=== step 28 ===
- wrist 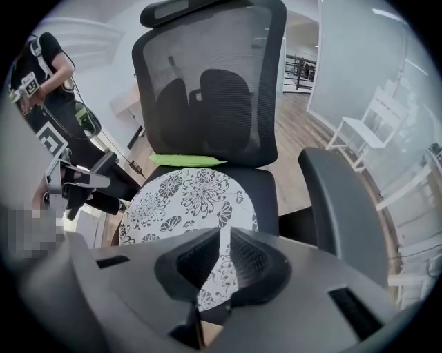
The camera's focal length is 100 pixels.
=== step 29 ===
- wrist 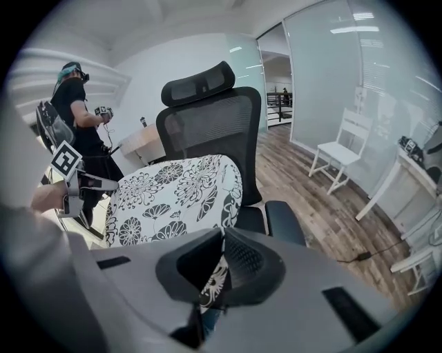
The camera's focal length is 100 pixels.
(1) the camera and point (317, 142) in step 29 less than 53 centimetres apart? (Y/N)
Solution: N.
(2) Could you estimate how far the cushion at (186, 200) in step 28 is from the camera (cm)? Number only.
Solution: 29.4
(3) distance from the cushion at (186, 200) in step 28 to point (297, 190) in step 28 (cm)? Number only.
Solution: 79.1
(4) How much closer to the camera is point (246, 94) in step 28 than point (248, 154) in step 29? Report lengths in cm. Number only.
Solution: 21.6
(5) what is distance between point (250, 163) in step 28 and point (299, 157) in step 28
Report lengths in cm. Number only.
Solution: 23.0
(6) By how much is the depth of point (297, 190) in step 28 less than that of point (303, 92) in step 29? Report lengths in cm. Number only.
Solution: 43.6
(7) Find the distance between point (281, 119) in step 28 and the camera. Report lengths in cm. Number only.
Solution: 126.0
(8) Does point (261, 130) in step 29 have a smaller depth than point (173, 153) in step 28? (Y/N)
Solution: N.
